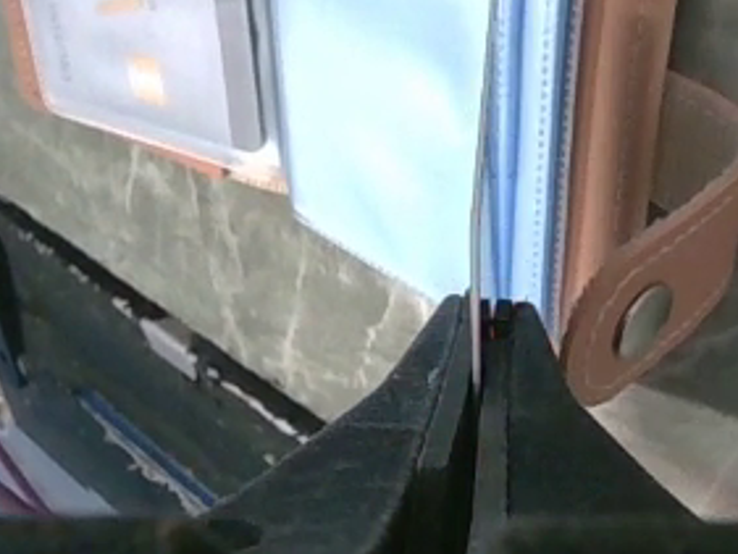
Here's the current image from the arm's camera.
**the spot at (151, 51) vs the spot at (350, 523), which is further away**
The spot at (151, 51) is further.

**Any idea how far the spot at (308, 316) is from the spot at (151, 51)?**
~77 mm

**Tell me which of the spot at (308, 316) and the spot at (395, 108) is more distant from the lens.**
The spot at (308, 316) is more distant.

